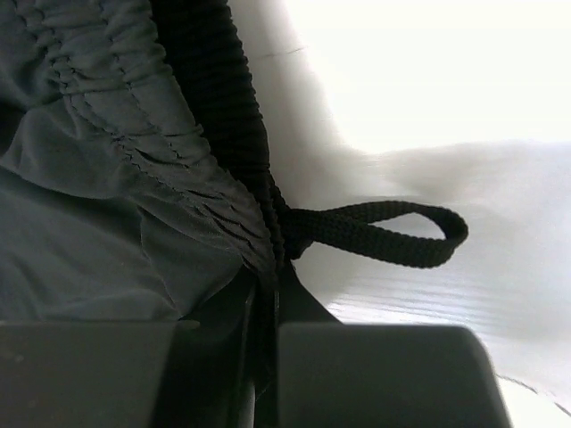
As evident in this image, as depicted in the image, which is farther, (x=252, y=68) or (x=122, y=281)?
(x=122, y=281)

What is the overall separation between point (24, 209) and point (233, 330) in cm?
18.3

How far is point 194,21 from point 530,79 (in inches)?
3.79

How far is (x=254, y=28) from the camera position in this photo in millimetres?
102

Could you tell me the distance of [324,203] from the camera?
0.131 metres

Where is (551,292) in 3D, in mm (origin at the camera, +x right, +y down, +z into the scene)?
(88, 24, 115)

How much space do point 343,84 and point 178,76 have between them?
5.6cm

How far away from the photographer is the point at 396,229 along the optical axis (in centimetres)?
12.8

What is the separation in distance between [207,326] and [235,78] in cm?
8.0

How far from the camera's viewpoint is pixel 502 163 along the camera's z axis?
0.317 feet

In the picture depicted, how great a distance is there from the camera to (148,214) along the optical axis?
0.526 feet

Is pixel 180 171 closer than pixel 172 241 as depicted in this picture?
Yes

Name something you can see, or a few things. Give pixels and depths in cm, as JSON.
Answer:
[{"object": "shorts", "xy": [116, 178], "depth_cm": 15.5}, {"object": "white bench", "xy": [446, 71], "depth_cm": 8.9}]

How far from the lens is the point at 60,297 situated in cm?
21.8

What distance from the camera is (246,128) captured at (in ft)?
0.399

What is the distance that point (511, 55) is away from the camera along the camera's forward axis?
82mm

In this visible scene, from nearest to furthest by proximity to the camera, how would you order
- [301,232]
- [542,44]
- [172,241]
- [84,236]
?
[542,44], [301,232], [172,241], [84,236]

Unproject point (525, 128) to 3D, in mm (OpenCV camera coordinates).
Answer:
(62, -23, 89)
